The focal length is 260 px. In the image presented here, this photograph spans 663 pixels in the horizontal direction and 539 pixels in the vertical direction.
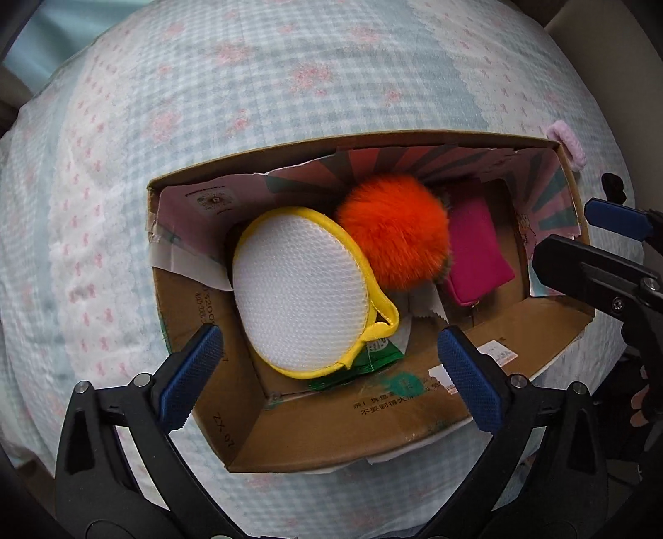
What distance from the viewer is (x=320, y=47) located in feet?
0.753

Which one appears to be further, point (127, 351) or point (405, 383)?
point (127, 351)

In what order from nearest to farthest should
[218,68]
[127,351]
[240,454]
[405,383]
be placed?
[240,454], [405,383], [127,351], [218,68]

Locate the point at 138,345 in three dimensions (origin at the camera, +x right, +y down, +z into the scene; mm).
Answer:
(-197, 93, 192)

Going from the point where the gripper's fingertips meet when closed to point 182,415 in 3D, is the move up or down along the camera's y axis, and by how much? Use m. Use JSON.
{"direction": "down", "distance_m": 0.023}

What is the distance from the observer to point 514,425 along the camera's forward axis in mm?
46

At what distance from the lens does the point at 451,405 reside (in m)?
0.127

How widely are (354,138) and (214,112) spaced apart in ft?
0.598

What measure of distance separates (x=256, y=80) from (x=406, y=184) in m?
0.207

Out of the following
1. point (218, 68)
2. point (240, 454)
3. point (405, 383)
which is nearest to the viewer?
point (240, 454)

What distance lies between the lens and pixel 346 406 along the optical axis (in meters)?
0.156

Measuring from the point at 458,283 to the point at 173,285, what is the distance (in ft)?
0.654

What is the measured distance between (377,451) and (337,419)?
0.129 feet

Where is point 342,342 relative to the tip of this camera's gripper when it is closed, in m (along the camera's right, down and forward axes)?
(0.006, 0.016, 0.010)

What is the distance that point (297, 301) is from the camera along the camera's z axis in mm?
149

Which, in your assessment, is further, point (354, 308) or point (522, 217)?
point (522, 217)

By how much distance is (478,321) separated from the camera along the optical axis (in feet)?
0.721

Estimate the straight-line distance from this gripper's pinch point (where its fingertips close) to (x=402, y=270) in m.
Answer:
0.049

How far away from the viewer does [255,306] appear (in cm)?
16.8

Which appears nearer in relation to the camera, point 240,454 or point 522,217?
point 240,454

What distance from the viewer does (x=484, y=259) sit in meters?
0.177

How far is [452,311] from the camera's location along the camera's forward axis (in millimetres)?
218

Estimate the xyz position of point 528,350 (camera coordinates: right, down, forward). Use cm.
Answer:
(15.2, 7.5, 14.4)

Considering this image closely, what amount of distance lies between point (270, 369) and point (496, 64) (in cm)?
50.4

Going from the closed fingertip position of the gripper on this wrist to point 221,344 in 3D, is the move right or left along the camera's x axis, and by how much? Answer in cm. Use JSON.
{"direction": "left", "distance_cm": 5.3}

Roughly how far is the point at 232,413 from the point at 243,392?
0.026m

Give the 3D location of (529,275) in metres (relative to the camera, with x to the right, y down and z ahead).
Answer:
(0.216, 0.024, 0.217)
